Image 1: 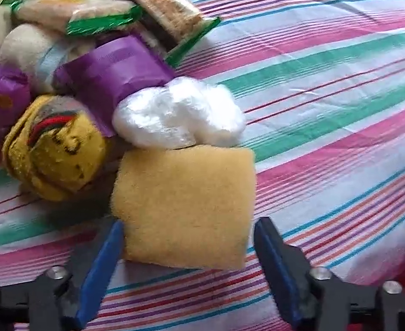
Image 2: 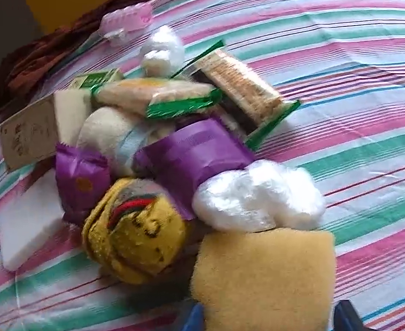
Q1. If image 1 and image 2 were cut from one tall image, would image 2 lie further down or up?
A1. Up.

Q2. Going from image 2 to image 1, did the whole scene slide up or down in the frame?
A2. Up.

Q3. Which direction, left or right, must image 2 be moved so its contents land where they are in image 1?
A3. Left.

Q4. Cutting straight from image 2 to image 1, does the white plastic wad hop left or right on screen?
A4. Left.

